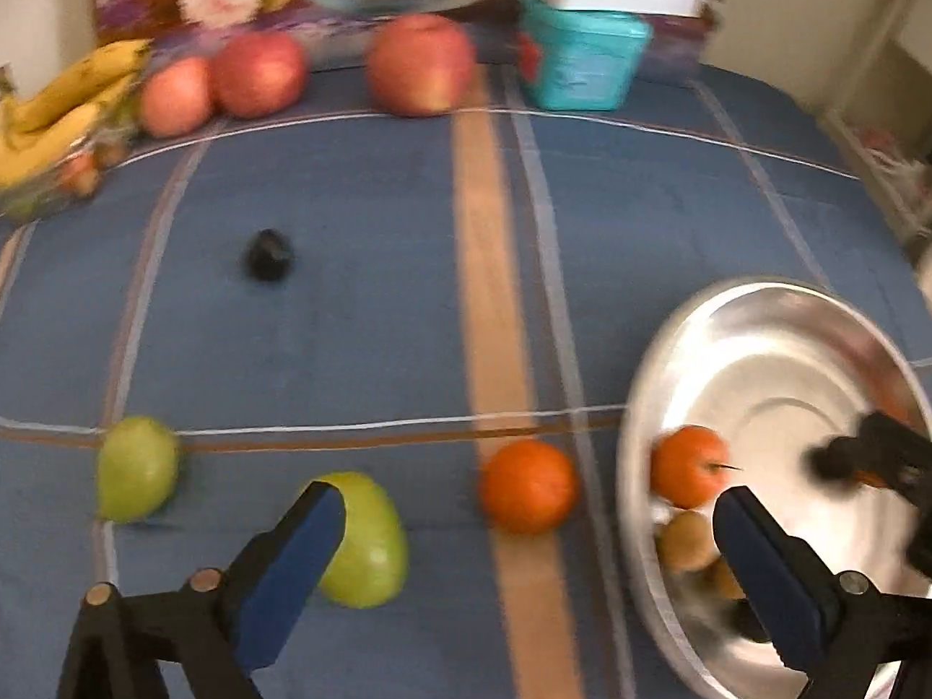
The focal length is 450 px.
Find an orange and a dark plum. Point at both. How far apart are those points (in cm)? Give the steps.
Orange: pixel (529, 487), depth: about 15.4 cm
Dark plum: pixel (269, 255), depth: about 19.2 cm
Gap across the image: about 16.1 cm
Depth gap = 19.2 - 15.4 = 3.8 cm
Straight-line distance = sqrt(gap across the image^2 + depth gap^2) = sqrt(16.1^2 + 3.8^2) = 16.5 cm
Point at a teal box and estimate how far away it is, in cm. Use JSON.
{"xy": [583, 61], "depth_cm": 26.3}
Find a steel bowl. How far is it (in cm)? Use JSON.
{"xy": [771, 310], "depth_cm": 21.9}
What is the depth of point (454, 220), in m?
0.23
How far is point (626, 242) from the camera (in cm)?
24.4
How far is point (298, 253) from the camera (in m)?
0.21
